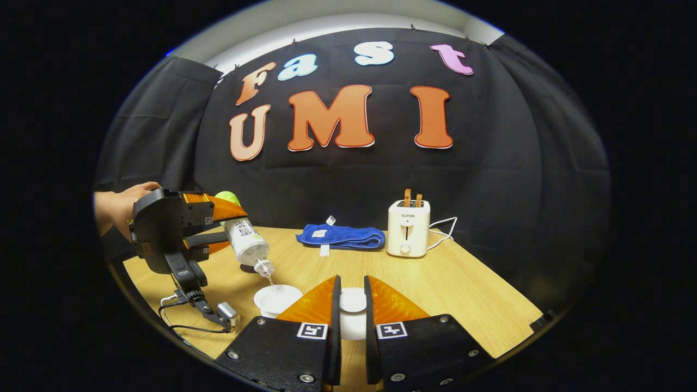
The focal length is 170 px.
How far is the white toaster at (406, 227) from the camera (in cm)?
46.0
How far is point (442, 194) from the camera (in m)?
0.576
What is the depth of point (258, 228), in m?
0.774
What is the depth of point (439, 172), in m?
0.559
